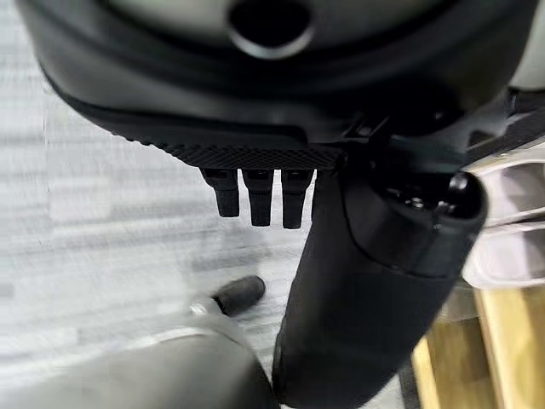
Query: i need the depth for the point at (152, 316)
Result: ~50.2 cm
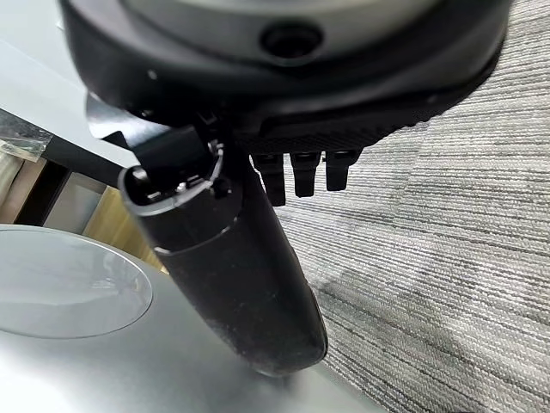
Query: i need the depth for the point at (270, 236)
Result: ~7.2 cm
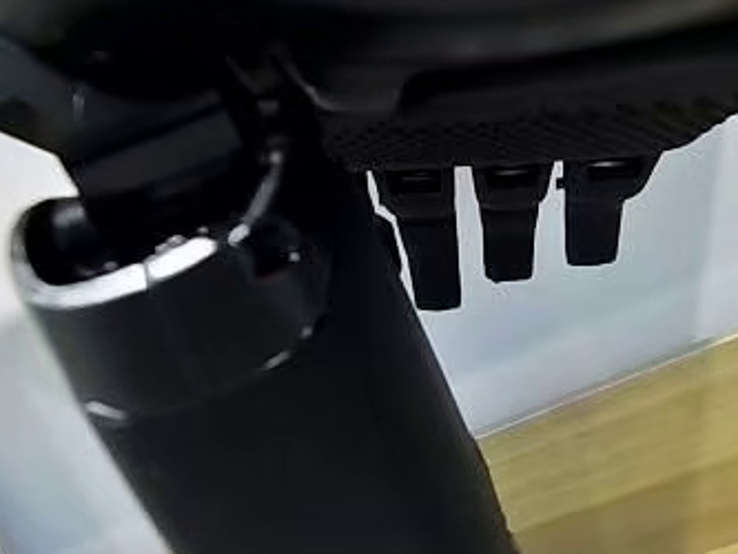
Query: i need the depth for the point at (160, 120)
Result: ~5.8 cm
